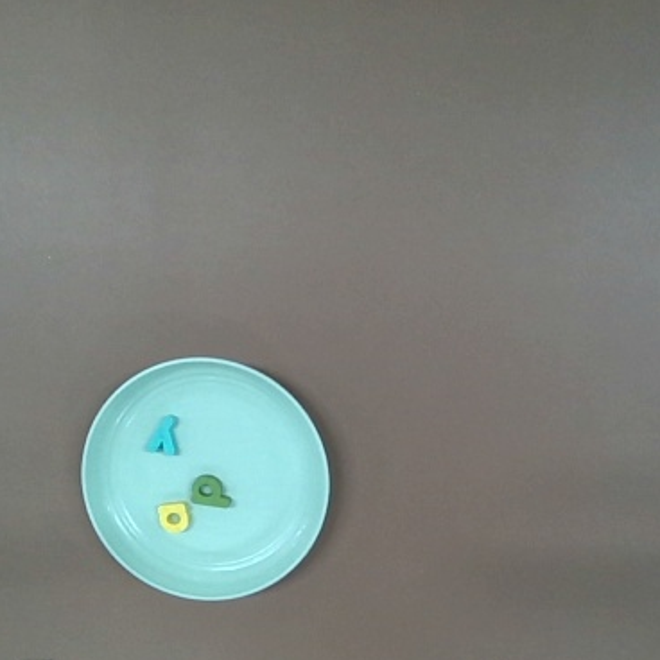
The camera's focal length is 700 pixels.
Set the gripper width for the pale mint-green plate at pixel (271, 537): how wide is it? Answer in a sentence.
The breadth of the pale mint-green plate at pixel (271, 537) is about 7.8 inches.
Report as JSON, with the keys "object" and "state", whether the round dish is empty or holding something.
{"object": "round dish", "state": "holding something"}
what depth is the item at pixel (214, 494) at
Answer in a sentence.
The item at pixel (214, 494) appears at a camera distance of 22.4 inches.
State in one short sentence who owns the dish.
I can't tell from the photo who owns the dish.
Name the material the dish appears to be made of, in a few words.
Glossy plastic or glazed ceramic
